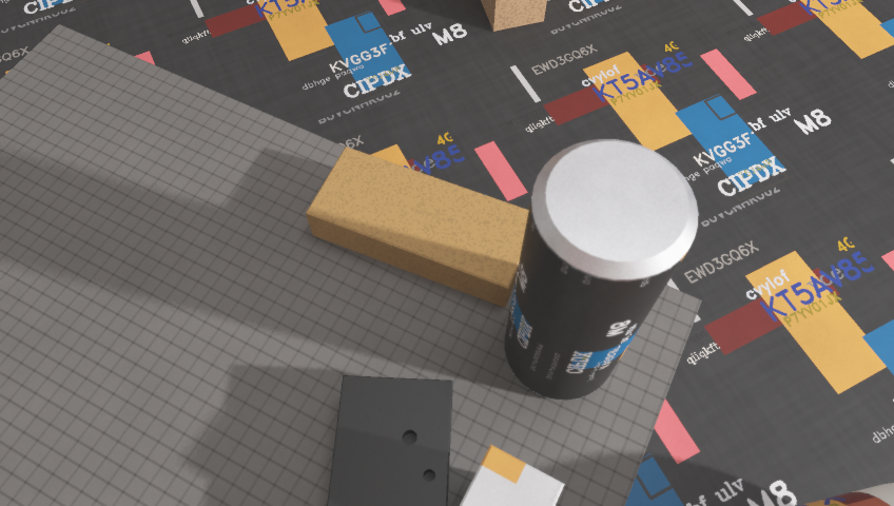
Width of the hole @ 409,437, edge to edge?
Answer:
About 6 millimetres.
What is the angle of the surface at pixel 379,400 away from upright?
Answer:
About 90°.
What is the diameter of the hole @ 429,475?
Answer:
About 5 millimetres.
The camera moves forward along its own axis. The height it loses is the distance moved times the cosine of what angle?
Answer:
About 28°.
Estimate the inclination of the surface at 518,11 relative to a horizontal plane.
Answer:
About 90°.
